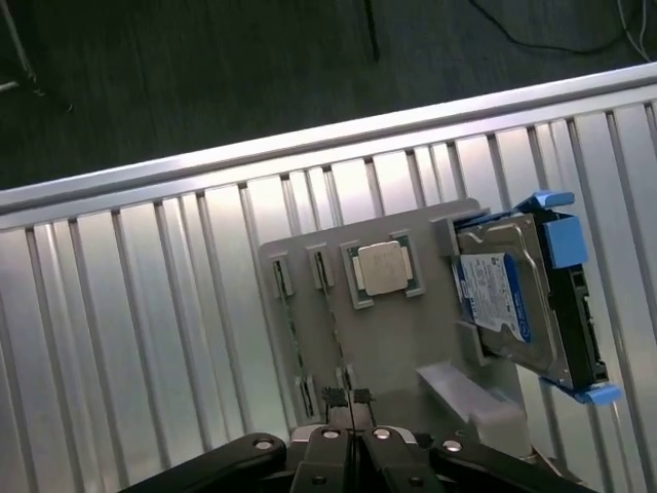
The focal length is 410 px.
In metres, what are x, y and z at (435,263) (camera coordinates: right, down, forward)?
(0.099, 0.011, 0.369)

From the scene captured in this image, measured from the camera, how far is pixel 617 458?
0.38 metres

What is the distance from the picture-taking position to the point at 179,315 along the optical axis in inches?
14.57

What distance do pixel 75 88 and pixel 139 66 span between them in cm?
20.4

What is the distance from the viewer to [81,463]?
1.186 ft

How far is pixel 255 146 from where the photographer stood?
1.234ft

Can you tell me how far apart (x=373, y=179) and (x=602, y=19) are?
1432 millimetres

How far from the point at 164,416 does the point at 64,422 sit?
0.297 feet

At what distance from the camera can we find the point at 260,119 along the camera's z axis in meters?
1.23

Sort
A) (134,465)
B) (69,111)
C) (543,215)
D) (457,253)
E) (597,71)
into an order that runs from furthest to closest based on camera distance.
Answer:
1. (597,71)
2. (69,111)
3. (134,465)
4. (457,253)
5. (543,215)

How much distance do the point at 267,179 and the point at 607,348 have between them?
360mm

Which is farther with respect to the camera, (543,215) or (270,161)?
(270,161)

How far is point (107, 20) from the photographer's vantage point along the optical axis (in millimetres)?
1238

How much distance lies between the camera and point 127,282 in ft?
1.21

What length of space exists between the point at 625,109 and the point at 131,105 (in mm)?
1250

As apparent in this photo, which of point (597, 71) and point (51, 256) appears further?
point (597, 71)

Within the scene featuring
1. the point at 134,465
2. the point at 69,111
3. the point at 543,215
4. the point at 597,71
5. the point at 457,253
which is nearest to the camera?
the point at 543,215

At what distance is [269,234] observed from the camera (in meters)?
0.37

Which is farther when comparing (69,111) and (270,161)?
(69,111)

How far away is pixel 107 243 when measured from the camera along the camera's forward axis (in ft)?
1.21

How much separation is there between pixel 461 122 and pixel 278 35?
106.1 cm

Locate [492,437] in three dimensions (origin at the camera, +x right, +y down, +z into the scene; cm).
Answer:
(9.4, 10.6, 22.9)

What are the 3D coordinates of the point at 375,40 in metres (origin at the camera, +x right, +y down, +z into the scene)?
(0.147, -0.650, 1.239)
